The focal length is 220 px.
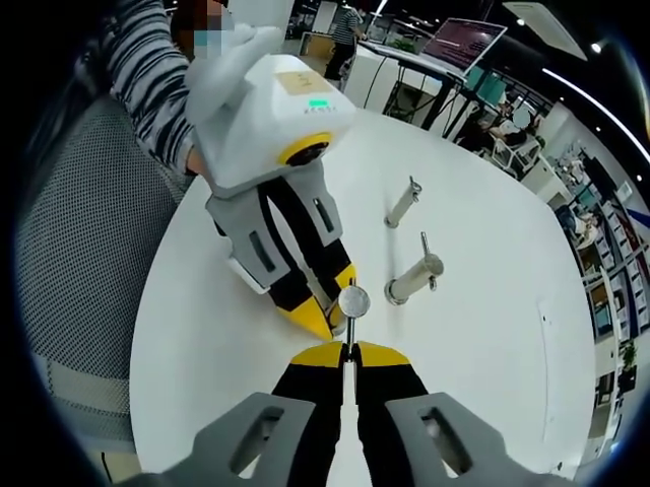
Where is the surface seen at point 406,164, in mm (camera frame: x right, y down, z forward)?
(118, -143, 335)

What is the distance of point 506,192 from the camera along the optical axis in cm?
43.5

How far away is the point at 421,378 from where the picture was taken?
0.163m

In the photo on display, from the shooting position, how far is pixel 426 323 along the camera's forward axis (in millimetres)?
195

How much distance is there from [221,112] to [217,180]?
31mm

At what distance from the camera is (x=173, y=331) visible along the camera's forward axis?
0.440 ft

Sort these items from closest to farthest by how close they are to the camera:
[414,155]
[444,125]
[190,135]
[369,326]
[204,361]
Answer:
[190,135], [204,361], [369,326], [414,155], [444,125]

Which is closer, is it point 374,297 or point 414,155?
point 374,297

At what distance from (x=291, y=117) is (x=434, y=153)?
426 millimetres

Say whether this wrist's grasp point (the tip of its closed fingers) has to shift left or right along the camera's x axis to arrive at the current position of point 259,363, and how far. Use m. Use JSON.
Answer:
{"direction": "left", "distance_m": 0.065}

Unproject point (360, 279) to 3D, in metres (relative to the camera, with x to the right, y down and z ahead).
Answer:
(0.021, 0.029, 0.203)

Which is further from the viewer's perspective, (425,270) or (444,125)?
(444,125)

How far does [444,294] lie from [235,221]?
0.713 feet

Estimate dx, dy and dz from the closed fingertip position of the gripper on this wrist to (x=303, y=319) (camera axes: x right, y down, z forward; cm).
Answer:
(-2.7, -1.5, 1.1)

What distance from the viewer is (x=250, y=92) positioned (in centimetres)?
6.2

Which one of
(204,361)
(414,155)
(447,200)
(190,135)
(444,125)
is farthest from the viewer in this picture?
(444,125)

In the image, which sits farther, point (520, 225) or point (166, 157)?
point (520, 225)

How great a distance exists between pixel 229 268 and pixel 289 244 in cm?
6.3

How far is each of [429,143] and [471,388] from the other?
47.1cm

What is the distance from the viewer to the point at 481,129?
159.2cm

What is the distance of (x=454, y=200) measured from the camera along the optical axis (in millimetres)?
320

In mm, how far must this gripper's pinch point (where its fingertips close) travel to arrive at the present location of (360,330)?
55

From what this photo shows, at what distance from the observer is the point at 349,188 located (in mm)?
266

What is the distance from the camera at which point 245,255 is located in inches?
4.54

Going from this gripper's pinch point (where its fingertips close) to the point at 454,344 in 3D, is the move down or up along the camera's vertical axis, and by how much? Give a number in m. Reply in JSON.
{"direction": "down", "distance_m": 0.040}

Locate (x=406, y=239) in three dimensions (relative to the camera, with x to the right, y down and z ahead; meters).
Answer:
(0.081, -0.010, 0.244)

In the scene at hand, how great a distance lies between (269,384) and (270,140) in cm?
16.2
